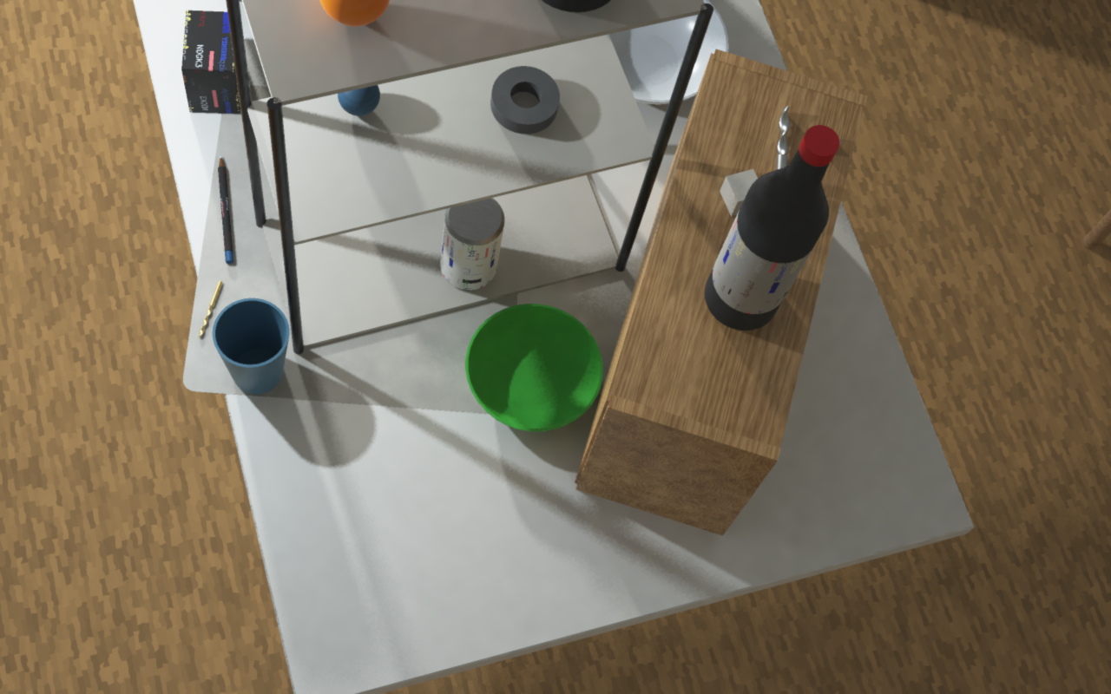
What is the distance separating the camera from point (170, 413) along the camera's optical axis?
2491 mm

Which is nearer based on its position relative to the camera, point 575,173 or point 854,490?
point 575,173

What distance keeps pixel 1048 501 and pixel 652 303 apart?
1320mm

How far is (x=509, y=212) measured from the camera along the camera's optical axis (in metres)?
1.845

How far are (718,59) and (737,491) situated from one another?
1.523 ft

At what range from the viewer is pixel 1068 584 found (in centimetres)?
254.6

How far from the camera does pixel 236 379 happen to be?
5.539 feet

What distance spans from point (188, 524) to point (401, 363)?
32.10 inches

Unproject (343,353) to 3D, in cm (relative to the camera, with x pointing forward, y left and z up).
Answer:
(175.6, 24.0, -0.7)

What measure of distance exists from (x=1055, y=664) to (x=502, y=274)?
49.11 inches

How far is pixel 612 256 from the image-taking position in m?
1.837

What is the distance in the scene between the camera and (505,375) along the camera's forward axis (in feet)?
5.785

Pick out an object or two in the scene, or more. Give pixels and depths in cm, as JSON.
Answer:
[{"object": "cup", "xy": [253, 343], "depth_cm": 173.0}]

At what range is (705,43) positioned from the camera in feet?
6.412

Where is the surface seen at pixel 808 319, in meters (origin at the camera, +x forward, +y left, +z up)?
(1.556, -0.254, 0.027)

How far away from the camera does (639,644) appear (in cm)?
242.6

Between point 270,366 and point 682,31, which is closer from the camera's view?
point 270,366

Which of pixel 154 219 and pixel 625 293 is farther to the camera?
pixel 154 219
